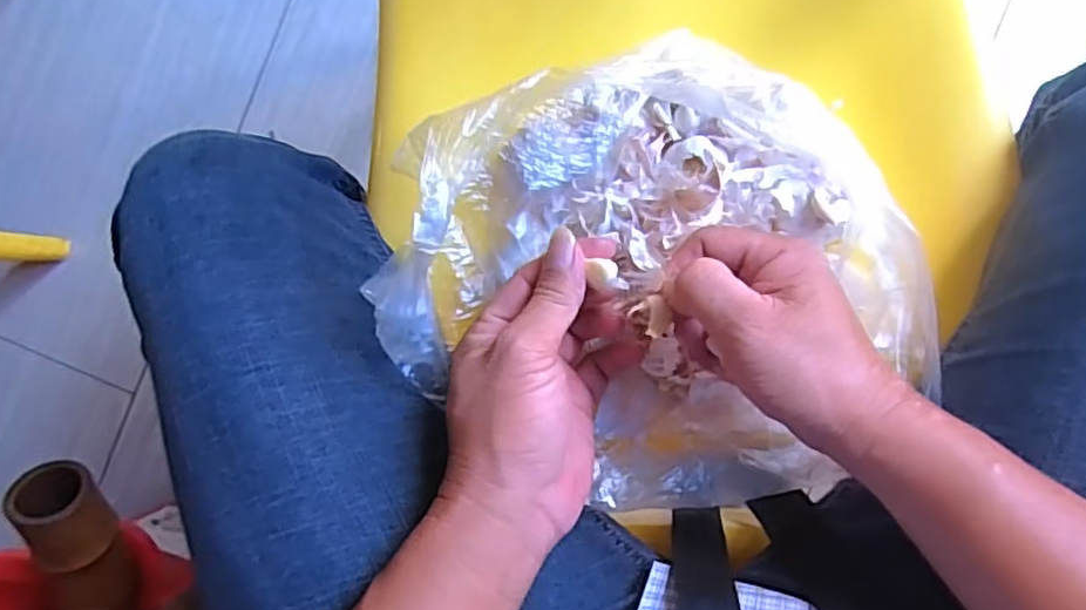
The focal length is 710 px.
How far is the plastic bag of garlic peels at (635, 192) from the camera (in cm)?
37.3
